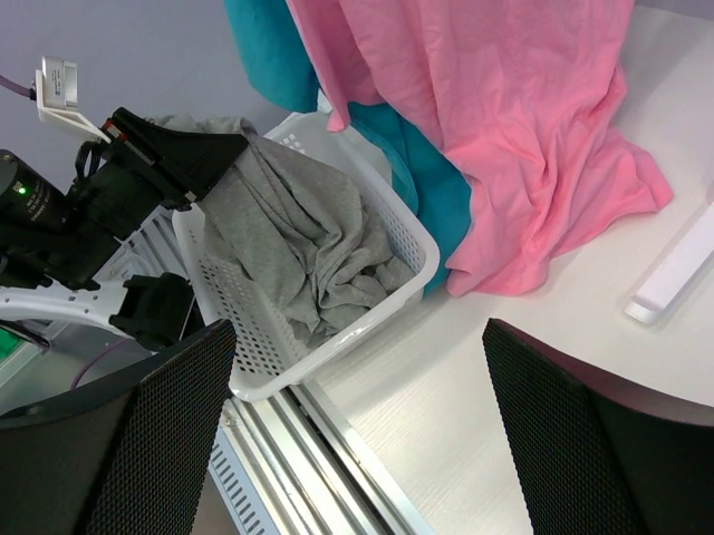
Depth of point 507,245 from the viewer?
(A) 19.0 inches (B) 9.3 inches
(A)
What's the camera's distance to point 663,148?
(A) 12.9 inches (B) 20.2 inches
(B)
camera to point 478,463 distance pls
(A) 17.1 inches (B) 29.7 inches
(A)
